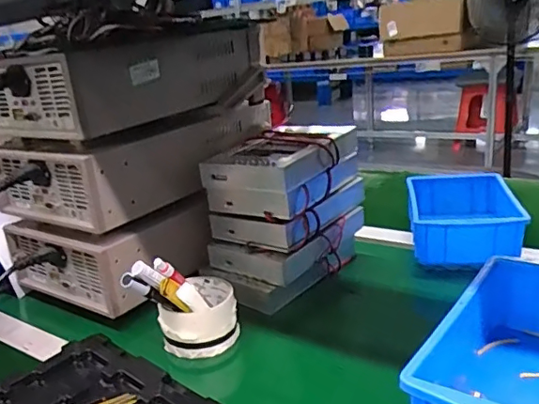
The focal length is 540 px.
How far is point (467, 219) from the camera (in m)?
0.74
